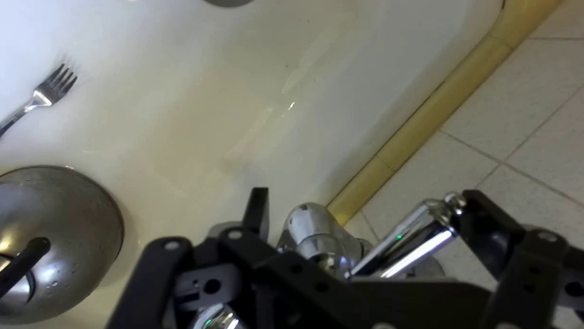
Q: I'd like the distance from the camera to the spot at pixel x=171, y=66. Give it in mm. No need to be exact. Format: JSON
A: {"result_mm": 455}
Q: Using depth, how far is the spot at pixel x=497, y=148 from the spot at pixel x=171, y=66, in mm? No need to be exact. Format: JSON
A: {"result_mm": 383}
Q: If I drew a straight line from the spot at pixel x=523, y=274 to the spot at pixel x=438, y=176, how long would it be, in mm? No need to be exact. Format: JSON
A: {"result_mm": 217}
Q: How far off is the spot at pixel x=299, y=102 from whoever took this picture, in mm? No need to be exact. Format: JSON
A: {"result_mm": 481}
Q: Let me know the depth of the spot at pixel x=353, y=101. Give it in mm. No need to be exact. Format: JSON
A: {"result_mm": 409}
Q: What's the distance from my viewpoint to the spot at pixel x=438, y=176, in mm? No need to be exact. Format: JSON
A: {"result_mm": 295}
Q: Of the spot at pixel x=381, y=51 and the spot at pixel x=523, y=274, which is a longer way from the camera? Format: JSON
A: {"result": "spot at pixel x=381, y=51"}
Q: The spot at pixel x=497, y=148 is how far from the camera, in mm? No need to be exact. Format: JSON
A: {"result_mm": 262}
